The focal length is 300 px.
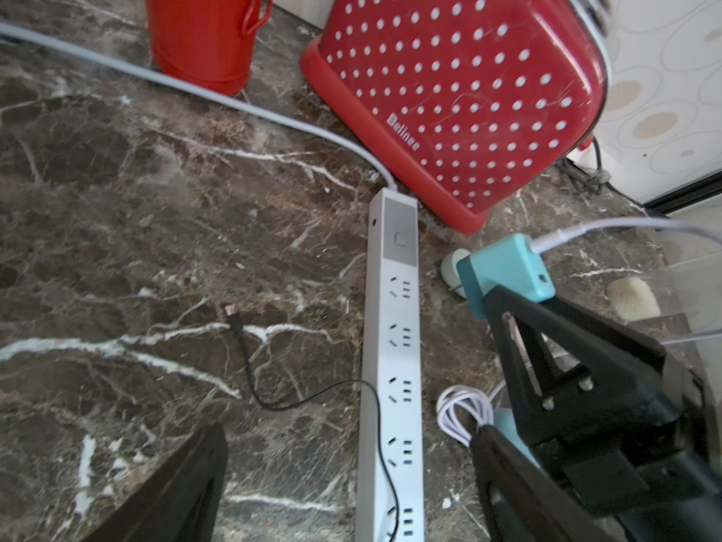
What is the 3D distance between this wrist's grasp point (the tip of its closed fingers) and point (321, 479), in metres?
0.172

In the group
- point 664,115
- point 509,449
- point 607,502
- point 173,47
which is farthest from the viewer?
point 664,115

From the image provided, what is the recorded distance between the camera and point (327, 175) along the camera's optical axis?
0.326 metres

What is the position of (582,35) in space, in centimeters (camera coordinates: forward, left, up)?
(22.7, -16.0, 15.9)

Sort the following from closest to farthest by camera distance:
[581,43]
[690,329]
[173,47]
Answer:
[581,43] → [173,47] → [690,329]

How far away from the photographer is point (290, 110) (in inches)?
13.01

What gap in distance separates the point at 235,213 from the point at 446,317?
24.0 cm

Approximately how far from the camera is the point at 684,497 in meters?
0.117

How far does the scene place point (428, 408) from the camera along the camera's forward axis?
29.6cm

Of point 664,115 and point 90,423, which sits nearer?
point 90,423

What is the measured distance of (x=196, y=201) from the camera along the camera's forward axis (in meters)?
0.253

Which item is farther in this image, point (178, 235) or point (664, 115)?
point (664, 115)

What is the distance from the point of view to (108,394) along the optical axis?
189 millimetres

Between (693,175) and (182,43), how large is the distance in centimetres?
94.0

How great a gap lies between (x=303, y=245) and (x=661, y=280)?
69.2 cm

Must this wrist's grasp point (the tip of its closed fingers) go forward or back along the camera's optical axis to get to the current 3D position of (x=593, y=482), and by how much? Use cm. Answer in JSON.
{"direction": "forward", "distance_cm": 4.1}

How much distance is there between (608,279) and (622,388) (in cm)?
49.2

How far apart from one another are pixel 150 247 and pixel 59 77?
153 mm

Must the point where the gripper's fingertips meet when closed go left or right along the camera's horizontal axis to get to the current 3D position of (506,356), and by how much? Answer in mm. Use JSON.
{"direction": "right", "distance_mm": 90}

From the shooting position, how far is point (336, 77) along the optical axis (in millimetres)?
321

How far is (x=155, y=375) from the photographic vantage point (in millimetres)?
204

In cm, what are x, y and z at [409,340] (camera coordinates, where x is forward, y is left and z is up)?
(27.1, -4.2, -5.8)

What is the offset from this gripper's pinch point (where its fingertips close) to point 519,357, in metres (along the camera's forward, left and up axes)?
(0.085, -0.096, 0.003)

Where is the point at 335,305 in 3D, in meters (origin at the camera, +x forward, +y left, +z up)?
(0.283, 0.024, -0.030)

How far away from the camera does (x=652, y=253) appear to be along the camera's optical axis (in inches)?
25.22

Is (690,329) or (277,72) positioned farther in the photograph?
(690,329)

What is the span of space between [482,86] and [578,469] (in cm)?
25.9
